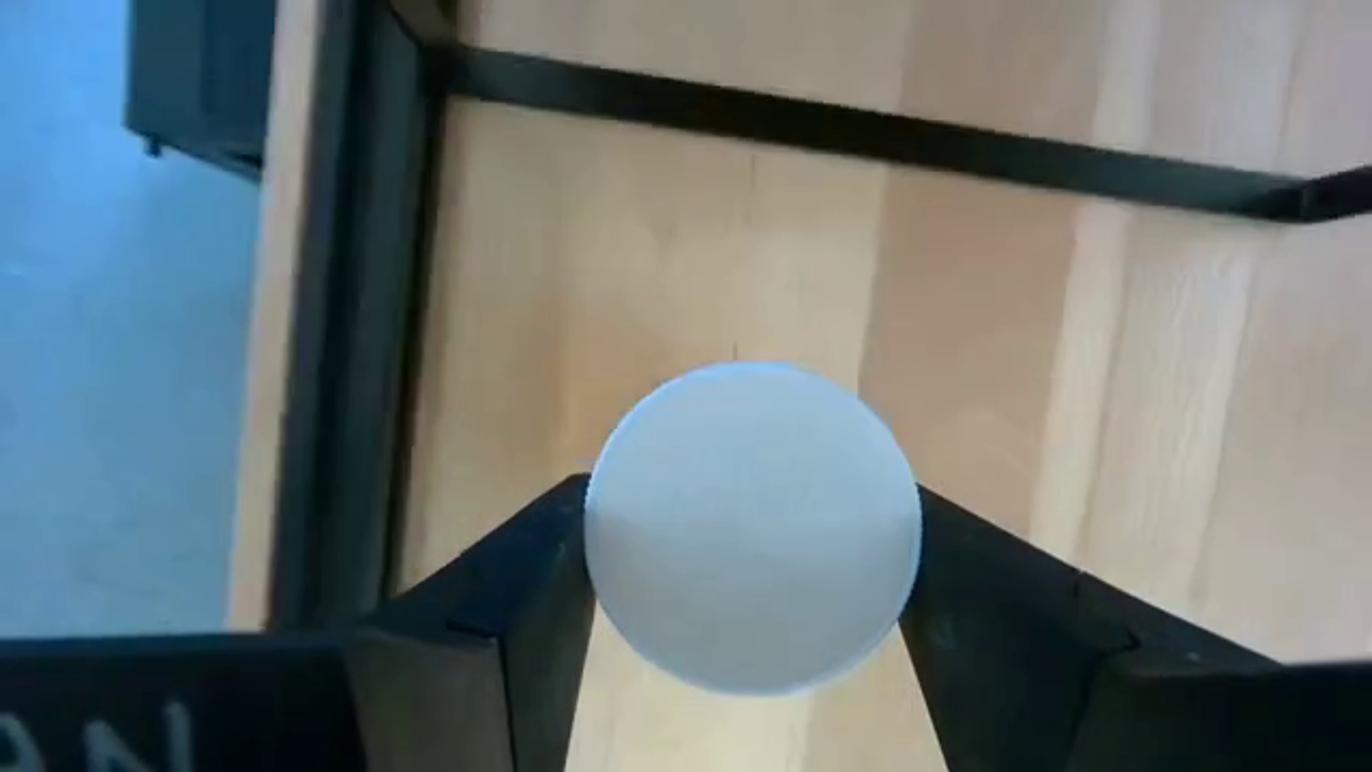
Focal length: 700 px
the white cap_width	0.04 m.
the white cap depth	0.09 m.
